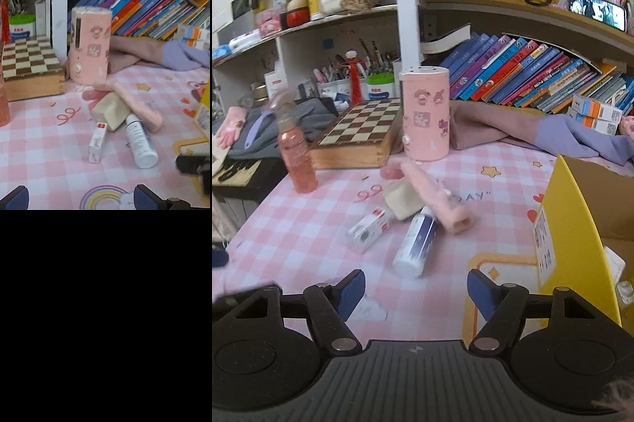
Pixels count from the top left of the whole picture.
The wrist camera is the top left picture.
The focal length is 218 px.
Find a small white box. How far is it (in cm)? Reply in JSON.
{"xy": [98, 142], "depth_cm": 29.8}
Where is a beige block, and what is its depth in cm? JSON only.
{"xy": [111, 109], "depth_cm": 33.6}
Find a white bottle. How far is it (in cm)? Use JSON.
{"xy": [141, 140], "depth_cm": 30.1}
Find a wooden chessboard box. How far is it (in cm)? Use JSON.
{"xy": [31, 66], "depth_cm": 42.5}
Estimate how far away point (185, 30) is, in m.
0.609
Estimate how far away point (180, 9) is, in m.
0.613
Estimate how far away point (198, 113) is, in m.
0.377
